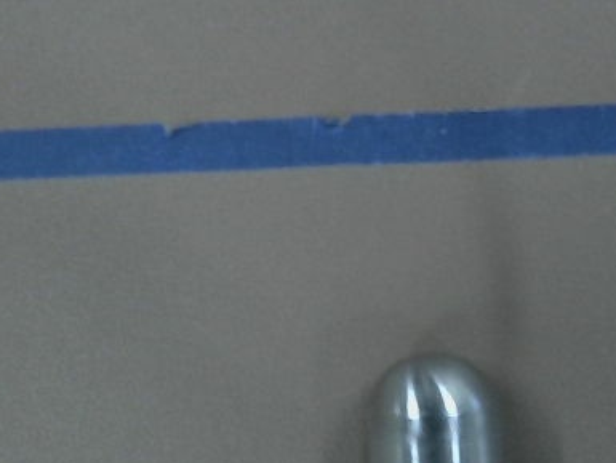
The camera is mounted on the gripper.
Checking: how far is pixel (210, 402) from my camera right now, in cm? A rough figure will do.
Depth: 15 centimeters.
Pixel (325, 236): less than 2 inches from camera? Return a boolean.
false
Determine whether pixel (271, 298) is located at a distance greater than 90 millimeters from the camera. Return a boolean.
true
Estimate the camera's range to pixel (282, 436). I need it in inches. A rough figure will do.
Roughly 6 inches from the viewpoint.
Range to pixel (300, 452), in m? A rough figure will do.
Approximately 0.15 meters.
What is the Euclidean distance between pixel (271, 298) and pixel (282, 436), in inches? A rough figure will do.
My estimate is 1 inch.
